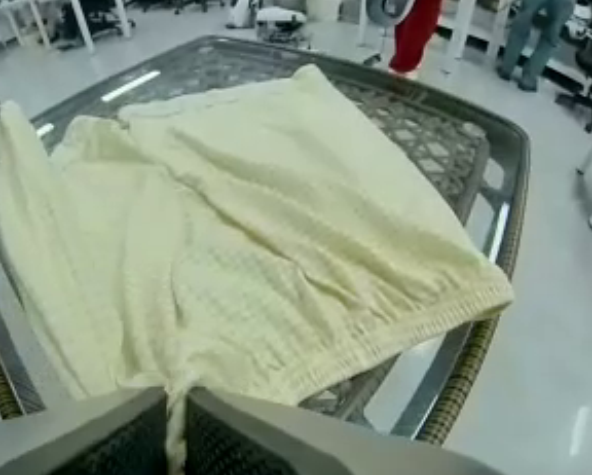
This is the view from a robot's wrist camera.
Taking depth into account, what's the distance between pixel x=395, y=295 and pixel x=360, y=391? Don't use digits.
Sixty-five millimetres
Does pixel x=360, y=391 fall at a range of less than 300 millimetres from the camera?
Yes
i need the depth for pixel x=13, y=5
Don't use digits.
Two thousand two hundred twenty-one millimetres
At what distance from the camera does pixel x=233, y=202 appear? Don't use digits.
Two hundred thirty-seven millimetres
